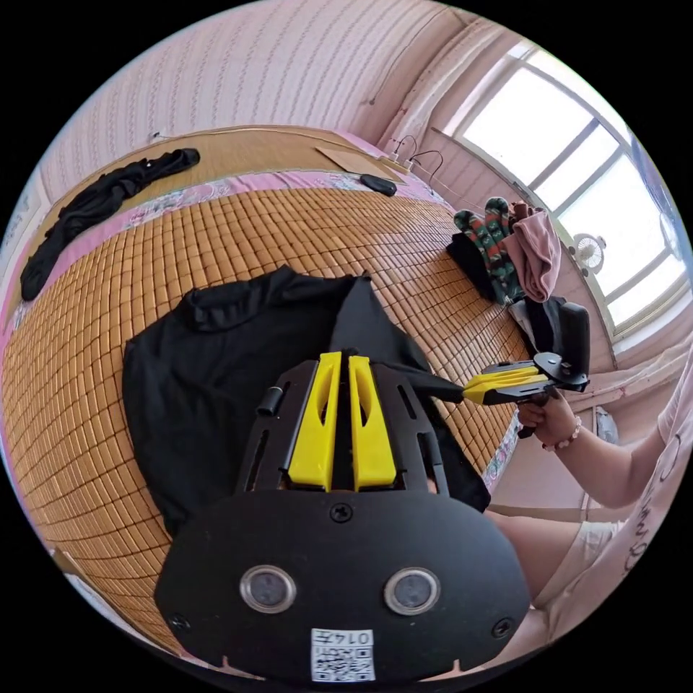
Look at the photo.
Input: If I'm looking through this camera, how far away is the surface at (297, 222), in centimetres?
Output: Around 44.8 centimetres.
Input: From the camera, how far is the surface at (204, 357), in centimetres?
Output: Close to 26.7 centimetres.
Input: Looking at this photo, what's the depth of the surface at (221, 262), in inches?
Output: The camera is 13.2 inches from the surface at (221, 262).
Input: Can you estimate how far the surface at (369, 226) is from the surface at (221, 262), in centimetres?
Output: That's roughly 43.1 centimetres.
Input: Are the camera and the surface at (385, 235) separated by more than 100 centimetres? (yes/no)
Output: no
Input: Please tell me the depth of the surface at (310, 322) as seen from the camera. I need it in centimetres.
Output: It's 35.4 centimetres away.
